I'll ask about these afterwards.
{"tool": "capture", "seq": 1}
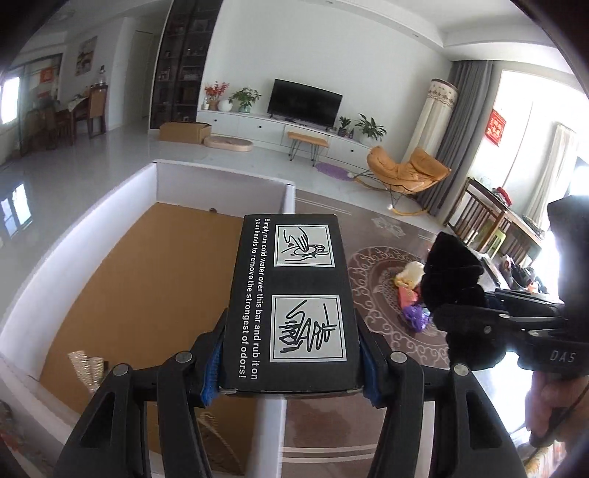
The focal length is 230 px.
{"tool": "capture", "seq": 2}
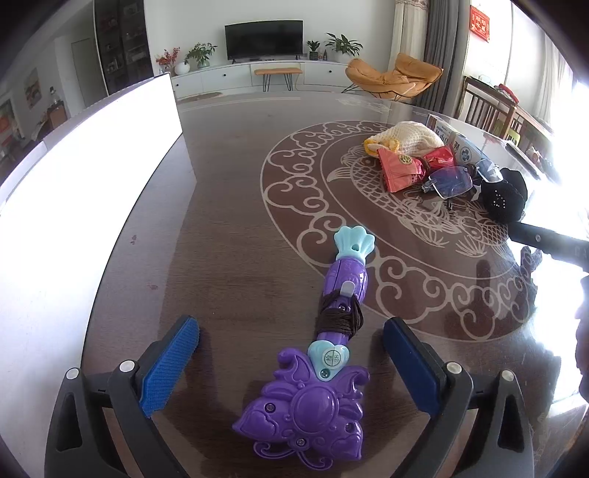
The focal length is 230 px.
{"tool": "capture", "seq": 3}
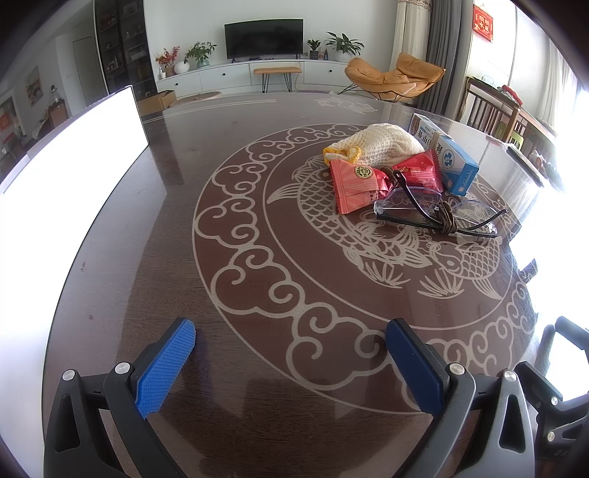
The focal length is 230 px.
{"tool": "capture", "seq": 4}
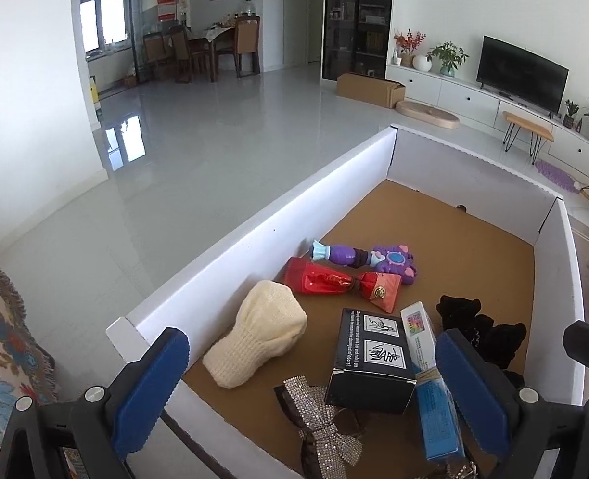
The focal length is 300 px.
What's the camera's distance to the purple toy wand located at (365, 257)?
about 0.298 m
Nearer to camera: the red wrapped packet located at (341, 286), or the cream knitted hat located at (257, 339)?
the cream knitted hat
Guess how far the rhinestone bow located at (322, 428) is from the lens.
about 0.154 m
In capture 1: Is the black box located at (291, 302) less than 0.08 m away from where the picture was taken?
no
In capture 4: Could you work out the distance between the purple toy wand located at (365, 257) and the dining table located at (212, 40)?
about 3.953 m
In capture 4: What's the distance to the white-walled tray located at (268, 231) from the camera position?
about 0.256 m
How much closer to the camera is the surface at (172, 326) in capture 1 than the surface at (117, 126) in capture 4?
2.153 m
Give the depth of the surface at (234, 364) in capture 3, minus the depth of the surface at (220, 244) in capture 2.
-0.044 m
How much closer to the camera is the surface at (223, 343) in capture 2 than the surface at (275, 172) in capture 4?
1.498 m
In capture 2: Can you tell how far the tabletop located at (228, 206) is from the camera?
about 0.162 m
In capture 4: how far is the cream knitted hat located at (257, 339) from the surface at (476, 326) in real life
about 0.186 m
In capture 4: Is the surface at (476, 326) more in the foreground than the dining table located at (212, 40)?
yes
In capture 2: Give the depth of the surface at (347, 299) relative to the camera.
about 0.095 m
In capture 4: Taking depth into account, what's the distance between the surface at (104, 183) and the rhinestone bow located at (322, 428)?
about 1.975 m
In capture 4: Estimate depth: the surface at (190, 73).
about 3.510 m
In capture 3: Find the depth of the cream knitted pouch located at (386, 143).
about 0.159 m
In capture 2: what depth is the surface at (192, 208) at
about 0.162 m
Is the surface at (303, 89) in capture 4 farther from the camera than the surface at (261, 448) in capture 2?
yes
